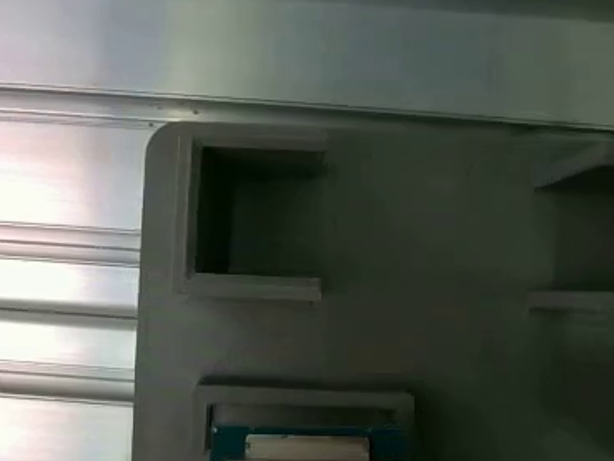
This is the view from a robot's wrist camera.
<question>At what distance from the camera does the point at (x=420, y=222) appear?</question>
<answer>7.3 inches.</answer>
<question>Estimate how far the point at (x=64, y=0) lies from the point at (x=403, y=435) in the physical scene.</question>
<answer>6.0 inches.</answer>
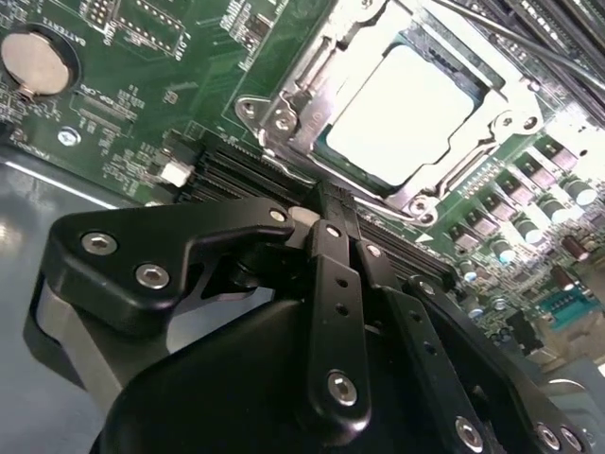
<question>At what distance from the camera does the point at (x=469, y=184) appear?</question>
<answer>6.5 inches.</answer>
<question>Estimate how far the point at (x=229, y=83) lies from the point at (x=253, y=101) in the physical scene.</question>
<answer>0.4 inches.</answer>
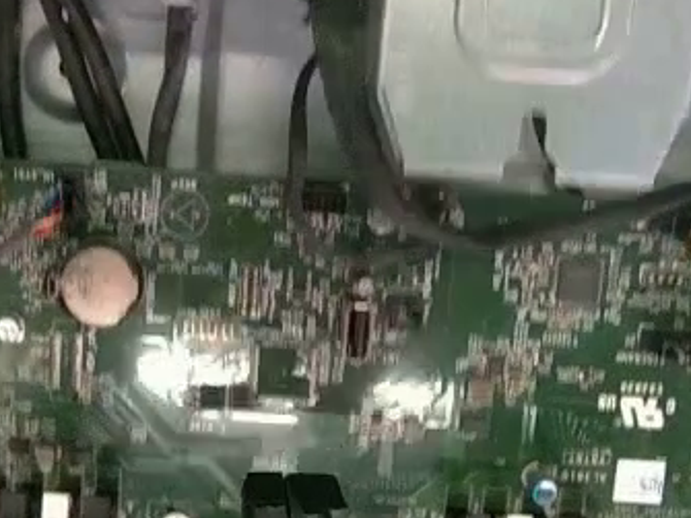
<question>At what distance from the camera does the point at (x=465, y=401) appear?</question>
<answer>8.9 inches.</answer>
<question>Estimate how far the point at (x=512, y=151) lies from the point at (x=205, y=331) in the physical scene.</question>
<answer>4.4 inches.</answer>
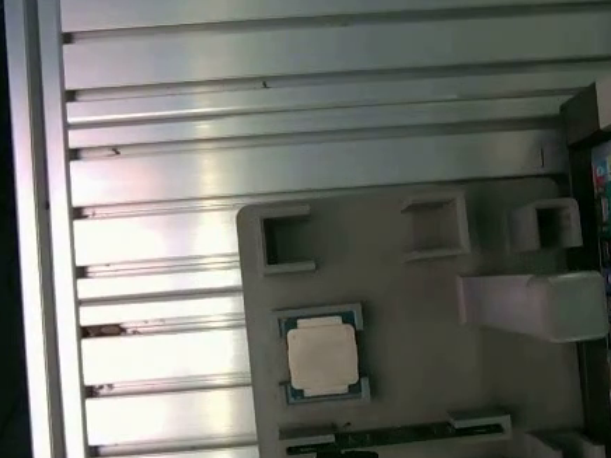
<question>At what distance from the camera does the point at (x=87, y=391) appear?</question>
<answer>14.3 inches.</answer>
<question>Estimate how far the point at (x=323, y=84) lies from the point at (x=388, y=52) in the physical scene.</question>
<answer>2.0 inches.</answer>
